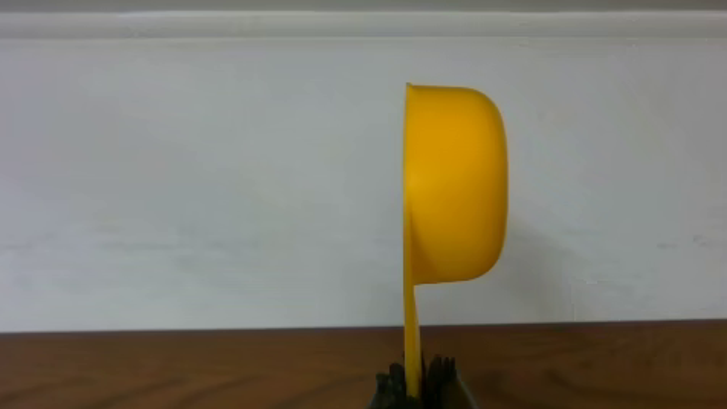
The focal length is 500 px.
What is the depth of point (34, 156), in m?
0.43
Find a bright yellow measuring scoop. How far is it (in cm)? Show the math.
Position in the image: (454, 179)
Edges: (403, 241), (501, 241)
Span in pixels = 501 - 403 = 98 px
Physical span: about 2.2 cm
Distance = focal length * physical span / span in pixels = 500 * 2.2 / 98 = 11.2 cm
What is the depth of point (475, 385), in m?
0.55
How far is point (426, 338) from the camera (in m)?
0.59
